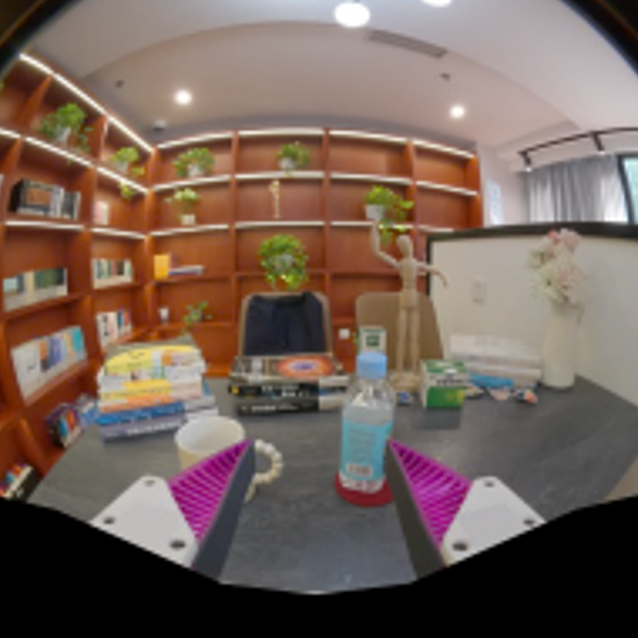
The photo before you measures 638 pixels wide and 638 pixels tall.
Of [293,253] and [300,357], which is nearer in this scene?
[300,357]

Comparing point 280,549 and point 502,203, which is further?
point 502,203

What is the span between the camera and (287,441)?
0.427m

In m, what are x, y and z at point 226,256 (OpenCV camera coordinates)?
(-0.843, -0.573, 2.557)

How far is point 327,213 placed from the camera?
2435mm

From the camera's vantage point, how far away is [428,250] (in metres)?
1.531

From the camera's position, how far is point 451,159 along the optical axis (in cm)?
259.7

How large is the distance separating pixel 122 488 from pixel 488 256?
1292mm

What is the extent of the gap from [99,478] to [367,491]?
363 mm

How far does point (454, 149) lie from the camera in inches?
95.31

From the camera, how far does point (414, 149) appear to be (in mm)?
2509

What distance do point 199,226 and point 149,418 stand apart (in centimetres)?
228.2

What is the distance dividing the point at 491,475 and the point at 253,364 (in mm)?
514

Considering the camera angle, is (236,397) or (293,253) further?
(293,253)

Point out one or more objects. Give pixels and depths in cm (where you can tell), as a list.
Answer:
- potted green plant (283, 266): 239.0 cm
- dark grey table (562, 451)
- clear plastic bottle (367, 431)

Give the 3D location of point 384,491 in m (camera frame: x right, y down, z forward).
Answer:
(0.074, 0.193, 0.282)

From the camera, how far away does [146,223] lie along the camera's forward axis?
222.1cm

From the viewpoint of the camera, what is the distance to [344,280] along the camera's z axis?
8.784 ft
